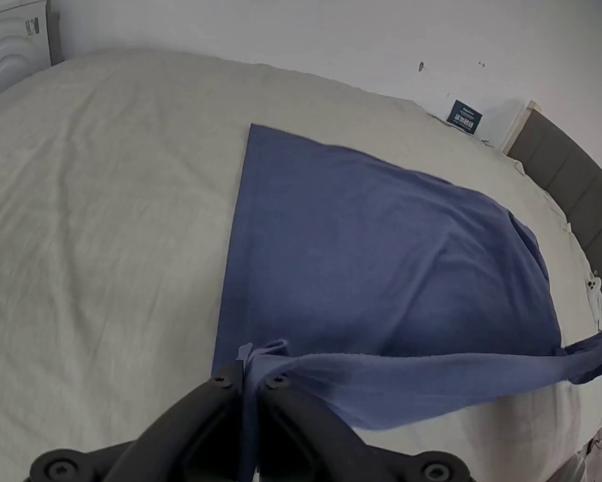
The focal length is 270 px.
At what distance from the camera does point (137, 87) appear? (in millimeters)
Approx. 437mm

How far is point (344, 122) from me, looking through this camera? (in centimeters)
Approx. 52.8cm

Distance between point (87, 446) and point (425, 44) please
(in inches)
Approx. 52.5in

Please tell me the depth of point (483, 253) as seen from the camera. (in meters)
Approx. 0.375m

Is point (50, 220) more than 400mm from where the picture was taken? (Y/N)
N

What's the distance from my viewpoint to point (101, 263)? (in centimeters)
Approx. 18.5cm

